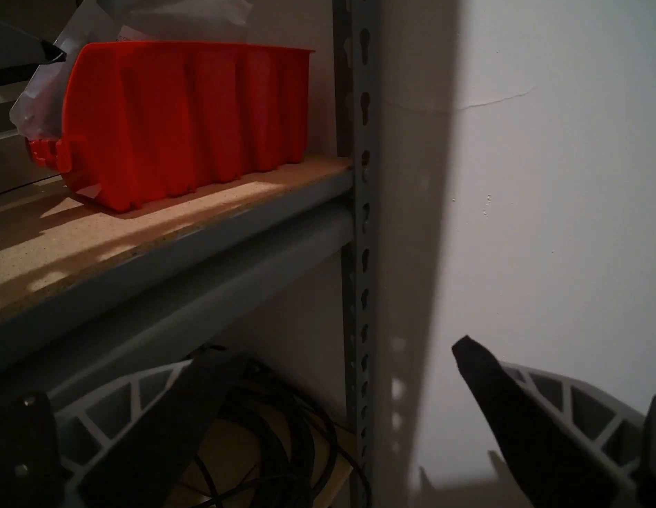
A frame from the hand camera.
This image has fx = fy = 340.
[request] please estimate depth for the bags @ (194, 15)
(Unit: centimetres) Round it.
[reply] About 32 cm from the camera.
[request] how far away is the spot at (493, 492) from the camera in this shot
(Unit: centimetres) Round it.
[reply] Somewhere near 34 cm.
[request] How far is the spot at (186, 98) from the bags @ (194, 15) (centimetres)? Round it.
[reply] Close to 23 cm.
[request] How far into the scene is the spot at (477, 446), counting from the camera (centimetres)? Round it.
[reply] The spot at (477, 446) sits about 32 cm away.
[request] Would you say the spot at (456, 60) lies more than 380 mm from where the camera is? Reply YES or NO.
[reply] NO
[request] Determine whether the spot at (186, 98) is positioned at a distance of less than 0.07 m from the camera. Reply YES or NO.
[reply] NO
